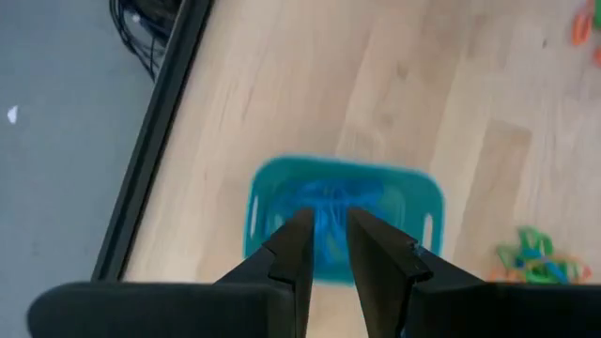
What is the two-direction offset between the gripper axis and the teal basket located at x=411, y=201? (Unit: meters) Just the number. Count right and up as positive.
(0.091, -0.068)
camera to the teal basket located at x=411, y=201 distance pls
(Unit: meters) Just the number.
0.284
